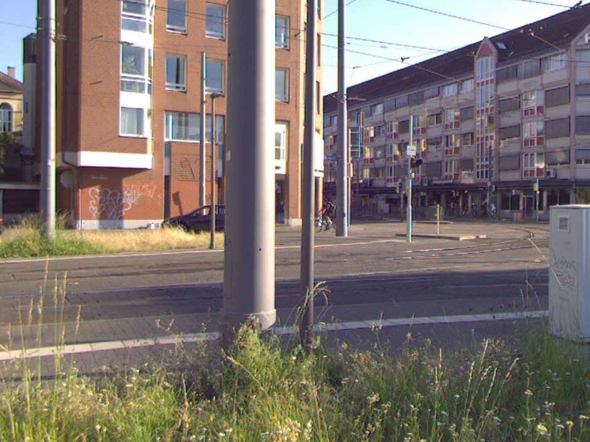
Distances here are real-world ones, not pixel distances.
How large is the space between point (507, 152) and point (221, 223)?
6517 centimetres

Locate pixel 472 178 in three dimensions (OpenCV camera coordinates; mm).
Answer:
(20236, -4653, 69473)

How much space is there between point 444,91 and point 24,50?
5027 cm

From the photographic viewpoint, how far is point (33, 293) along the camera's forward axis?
357 inches

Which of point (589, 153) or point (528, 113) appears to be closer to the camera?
point (589, 153)

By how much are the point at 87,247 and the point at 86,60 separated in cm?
1832

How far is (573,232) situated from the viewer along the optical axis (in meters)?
5.00

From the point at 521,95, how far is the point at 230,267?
2530 inches

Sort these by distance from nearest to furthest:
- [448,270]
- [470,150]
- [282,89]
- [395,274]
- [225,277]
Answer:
1. [225,277]
2. [395,274]
3. [448,270]
4. [282,89]
5. [470,150]

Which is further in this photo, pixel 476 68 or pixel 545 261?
pixel 476 68

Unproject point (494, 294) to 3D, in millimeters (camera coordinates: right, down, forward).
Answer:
(2883, 1020, 8895)

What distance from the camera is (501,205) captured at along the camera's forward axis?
66.6 meters

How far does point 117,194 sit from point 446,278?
26847mm

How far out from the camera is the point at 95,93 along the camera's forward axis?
3291 cm

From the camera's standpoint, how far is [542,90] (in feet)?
198

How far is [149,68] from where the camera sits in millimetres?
35077

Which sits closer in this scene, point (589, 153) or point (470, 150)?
point (589, 153)

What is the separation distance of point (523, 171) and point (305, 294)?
5872cm

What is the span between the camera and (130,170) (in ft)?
115

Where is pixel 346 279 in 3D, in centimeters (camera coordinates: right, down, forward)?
(92, 99, 1103)

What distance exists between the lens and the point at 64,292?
925 cm

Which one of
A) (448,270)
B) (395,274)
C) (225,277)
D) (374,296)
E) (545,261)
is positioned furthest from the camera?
(448,270)

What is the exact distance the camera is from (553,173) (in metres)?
58.1
